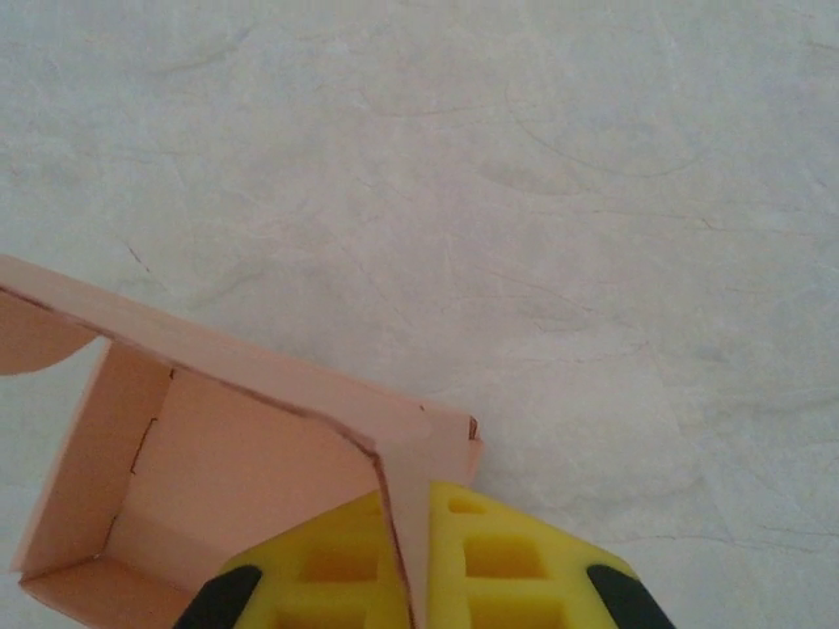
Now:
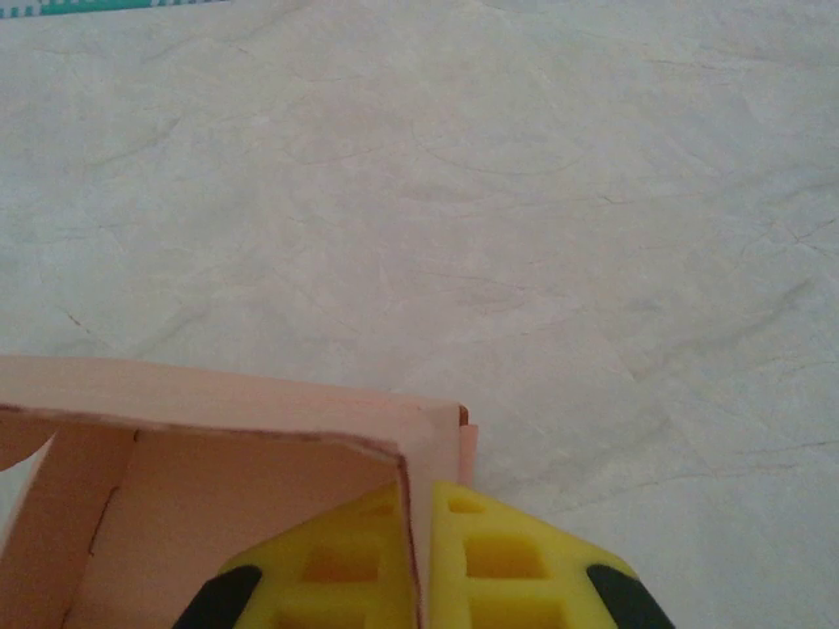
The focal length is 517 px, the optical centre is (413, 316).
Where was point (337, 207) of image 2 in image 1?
[410, 176]
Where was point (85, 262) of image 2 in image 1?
[146, 192]
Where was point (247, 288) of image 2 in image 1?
[306, 254]
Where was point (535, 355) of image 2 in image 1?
[585, 386]
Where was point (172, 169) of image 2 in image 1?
[238, 94]
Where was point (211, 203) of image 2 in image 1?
[277, 145]
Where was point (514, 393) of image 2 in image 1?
[556, 421]
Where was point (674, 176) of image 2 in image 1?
[790, 207]
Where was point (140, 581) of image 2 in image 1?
[190, 525]
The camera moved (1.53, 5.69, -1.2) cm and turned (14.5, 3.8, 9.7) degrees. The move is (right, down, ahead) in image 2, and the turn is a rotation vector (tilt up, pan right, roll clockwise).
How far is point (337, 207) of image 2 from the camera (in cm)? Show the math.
Same point in image 1: (410, 176)
Lens distortion: small
With the camera's turn undone = (410, 176) rotated by (-14.5, -3.8, -9.7) degrees = (364, 315)
Shift in y = 315 - 207 = 108 px
Pixels from centre = 315 - 316 = -1 px
Depth = (focal length × move down - pixels from centre × move ahead) / shift = (517 × 5.69 - (-1) × (-1.2)) / 108 = (2941.73 - 1.2) / 108 = 2940.53 / 108 = 27.2 cm
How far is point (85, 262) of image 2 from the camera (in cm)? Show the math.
Same point in image 1: (146, 192)
Lens distortion: small
With the camera's turn undone = (146, 192) rotated by (-14.5, -3.8, -9.7) degrees = (100, 373)
Shift in y = 373 - 262 = 111 px
Pixels from centre = 373 - 316 = 57 px
Depth = (focal length × move down - pixels from centre × move ahead) / shift = (517 × 5.69 - 57 × (-1.2)) / 111 = (2941.73 - (-68.4)) / 111 = 3010.13 / 111 = 27.1 cm
